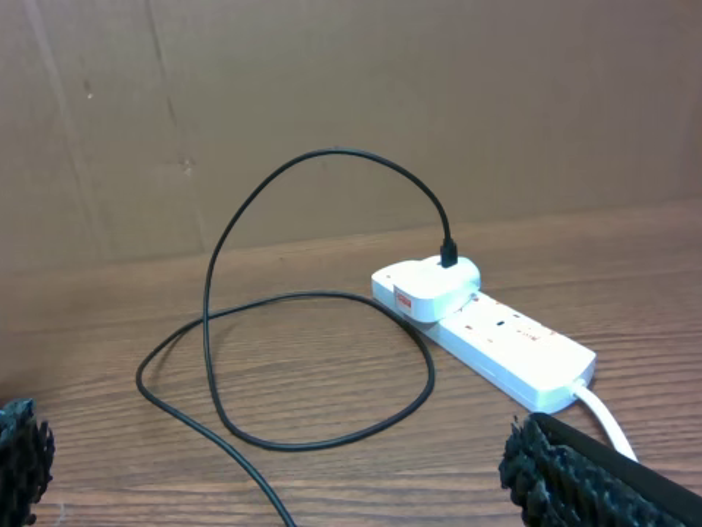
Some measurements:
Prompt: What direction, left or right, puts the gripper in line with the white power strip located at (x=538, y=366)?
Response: Right.

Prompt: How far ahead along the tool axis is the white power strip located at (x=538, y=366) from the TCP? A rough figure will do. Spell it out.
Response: One hundred ninety-four millimetres.

